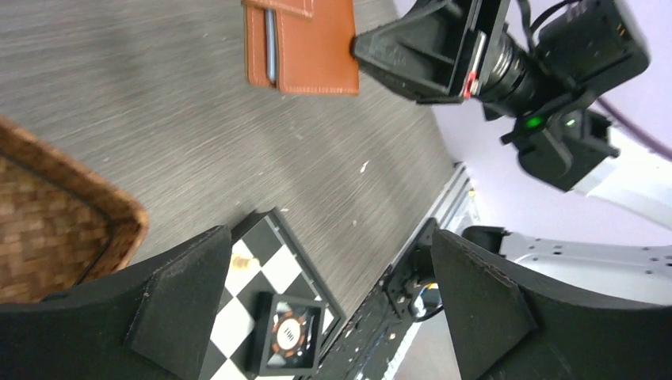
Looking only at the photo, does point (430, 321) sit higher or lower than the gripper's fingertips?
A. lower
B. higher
A
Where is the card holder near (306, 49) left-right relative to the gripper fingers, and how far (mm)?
Left by 14 millimetres
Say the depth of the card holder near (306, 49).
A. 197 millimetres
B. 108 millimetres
A
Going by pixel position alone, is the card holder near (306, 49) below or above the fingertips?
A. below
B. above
B
